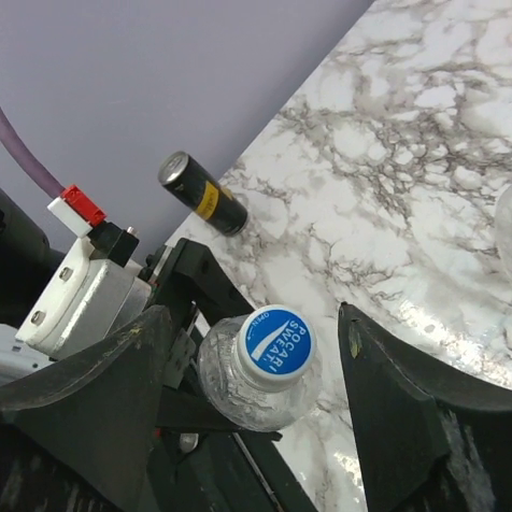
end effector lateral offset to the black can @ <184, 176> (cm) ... 10 left
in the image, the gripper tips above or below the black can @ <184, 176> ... below
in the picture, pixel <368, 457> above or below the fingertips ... below
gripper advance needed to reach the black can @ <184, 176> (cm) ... 36
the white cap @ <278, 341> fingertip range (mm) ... 15
